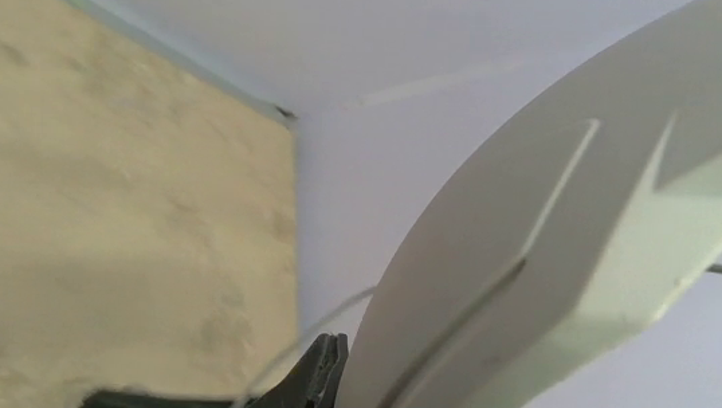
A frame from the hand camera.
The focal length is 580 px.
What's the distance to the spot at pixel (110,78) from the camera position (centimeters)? Close to 59.0 centimeters.
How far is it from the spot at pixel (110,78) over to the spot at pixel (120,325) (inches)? About 9.4 inches apart.
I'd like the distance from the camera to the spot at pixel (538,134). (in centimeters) Estimated at 7.5 centimeters.
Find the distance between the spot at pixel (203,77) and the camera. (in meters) Estimated at 0.718 meters.
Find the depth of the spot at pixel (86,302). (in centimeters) It's roughly 51.8 centimeters from the lens.
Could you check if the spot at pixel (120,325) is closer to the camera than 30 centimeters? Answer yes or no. no
